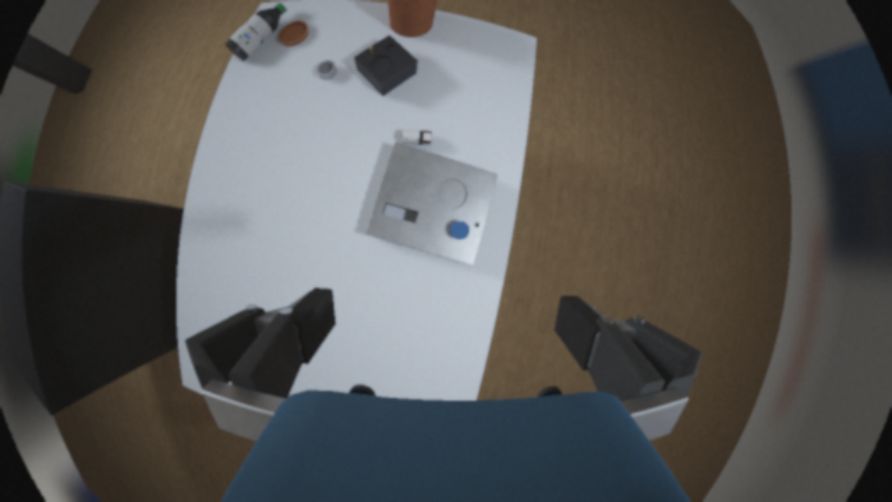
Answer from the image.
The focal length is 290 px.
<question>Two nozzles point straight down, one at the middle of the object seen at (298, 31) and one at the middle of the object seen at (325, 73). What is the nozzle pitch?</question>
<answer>14.9 centimeters</answer>
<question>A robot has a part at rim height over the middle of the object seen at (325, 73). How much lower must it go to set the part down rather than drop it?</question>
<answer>1.5 centimeters</answer>
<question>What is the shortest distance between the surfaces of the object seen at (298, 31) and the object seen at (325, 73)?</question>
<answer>9.6 centimeters</answer>
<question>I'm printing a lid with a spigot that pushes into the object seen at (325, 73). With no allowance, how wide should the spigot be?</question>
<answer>2.9 centimeters</answer>
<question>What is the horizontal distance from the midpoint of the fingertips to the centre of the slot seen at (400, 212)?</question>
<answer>7.8 centimeters</answer>
